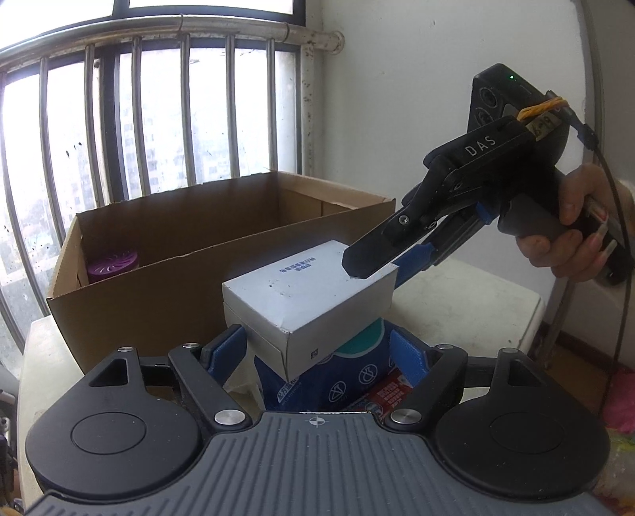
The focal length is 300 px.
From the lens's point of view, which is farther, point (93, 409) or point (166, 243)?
point (166, 243)

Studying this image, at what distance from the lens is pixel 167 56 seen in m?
0.46

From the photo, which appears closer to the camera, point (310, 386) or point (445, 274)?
point (310, 386)

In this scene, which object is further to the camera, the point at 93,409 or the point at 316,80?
the point at 316,80

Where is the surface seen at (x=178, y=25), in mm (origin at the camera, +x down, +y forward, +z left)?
(-473, 404, 258)

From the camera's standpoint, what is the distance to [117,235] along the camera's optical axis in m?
0.29

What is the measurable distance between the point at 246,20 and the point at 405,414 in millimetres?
718

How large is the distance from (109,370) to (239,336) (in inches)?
2.51

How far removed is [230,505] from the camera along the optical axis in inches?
1.41

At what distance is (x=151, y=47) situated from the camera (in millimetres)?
426

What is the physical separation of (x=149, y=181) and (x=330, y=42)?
1.875ft

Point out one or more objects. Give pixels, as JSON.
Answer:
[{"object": "window bars", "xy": [186, 115]}]

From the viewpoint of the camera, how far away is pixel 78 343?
0.12 m

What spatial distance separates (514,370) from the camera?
0.242 ft

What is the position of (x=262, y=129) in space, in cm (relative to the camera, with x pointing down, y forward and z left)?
(-32.4, 66.5, 10.9)

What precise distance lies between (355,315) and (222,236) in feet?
0.85

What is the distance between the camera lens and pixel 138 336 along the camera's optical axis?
0.471 feet

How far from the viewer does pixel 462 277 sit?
13.81 inches
